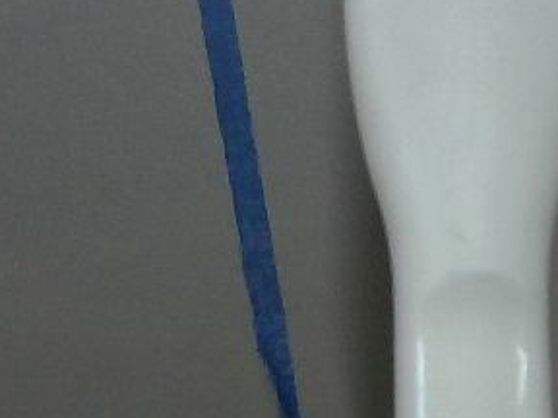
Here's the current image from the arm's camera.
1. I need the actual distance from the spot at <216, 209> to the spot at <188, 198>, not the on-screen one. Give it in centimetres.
0.9 cm
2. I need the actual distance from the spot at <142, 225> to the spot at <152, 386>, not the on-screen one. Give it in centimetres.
4.9 cm
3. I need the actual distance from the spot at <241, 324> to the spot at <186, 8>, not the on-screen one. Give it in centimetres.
9.7 cm
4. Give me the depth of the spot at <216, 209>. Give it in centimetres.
27.6 cm
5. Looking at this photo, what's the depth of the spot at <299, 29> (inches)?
10.6 in
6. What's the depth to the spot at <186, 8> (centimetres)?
27.1 cm
